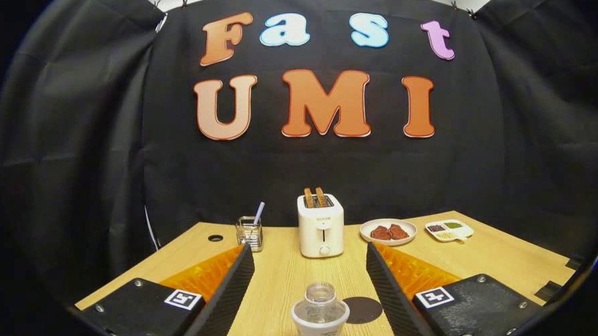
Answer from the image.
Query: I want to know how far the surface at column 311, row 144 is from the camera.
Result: 821 millimeters.
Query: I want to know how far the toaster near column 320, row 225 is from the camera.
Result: 527 millimeters.
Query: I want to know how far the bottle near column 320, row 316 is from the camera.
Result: 156 millimeters.
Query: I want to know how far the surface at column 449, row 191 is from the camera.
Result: 827 millimeters.
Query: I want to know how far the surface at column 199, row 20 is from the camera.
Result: 794 millimeters.
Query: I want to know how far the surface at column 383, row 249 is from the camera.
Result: 128 millimeters.
